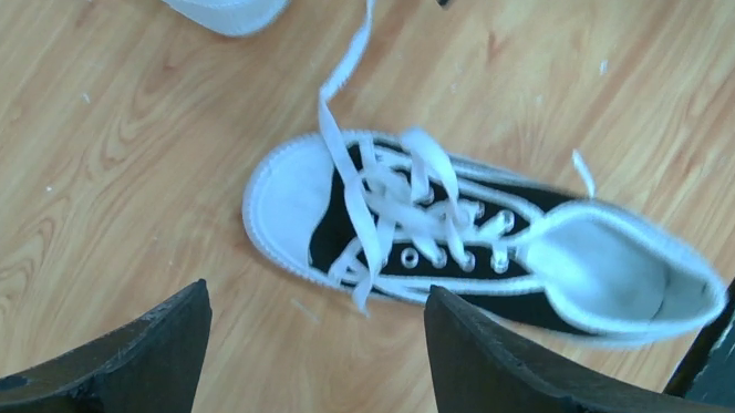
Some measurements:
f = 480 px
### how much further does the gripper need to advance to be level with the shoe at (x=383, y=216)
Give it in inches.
About 3.4in, forward only.

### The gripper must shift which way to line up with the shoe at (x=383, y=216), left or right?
Right, no doubt.

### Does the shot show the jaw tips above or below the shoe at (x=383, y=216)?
In the shot, the jaw tips are below the shoe at (x=383, y=216).

